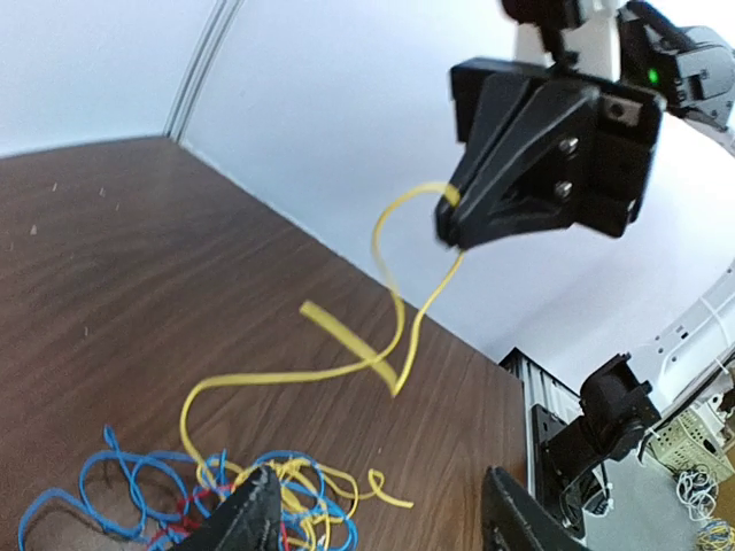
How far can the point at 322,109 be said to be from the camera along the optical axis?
539 millimetres

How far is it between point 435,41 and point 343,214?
29.4cm

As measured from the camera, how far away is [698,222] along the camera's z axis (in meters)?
0.435

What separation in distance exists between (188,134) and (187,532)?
645mm

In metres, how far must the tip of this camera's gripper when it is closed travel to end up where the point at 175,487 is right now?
0.170

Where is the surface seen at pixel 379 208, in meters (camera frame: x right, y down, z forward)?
(0.004, -0.117, 0.570)

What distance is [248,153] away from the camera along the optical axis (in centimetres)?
59.4

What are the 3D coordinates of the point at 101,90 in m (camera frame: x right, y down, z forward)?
(-0.395, -0.282, 0.408)

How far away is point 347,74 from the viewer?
20.06 inches

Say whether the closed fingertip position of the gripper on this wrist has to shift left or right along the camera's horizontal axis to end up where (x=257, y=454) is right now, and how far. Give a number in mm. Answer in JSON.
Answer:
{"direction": "left", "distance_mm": 84}

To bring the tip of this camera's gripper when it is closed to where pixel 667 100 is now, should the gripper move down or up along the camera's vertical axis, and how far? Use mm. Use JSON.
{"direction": "up", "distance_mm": 167}

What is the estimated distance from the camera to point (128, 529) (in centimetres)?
15.3

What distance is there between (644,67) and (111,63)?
610mm

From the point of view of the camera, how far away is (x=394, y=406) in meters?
0.355

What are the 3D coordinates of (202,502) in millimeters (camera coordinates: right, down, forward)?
(-105, 129, 192)

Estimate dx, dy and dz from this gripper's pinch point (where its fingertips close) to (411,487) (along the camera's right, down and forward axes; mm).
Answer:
(27, 111, 194)

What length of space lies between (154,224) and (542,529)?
0.431 m

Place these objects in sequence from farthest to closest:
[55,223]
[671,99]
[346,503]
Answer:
[55,223] → [346,503] → [671,99]

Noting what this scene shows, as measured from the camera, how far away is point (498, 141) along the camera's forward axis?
0.127 meters

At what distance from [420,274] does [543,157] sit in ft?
1.475

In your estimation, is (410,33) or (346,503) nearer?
(346,503)

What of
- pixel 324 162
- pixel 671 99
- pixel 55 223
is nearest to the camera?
pixel 671 99

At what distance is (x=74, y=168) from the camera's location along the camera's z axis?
356mm

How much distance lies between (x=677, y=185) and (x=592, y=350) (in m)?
0.291

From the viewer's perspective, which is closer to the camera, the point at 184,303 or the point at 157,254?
the point at 184,303

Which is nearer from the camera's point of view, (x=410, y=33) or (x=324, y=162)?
(x=410, y=33)

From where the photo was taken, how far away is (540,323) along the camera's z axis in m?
0.562
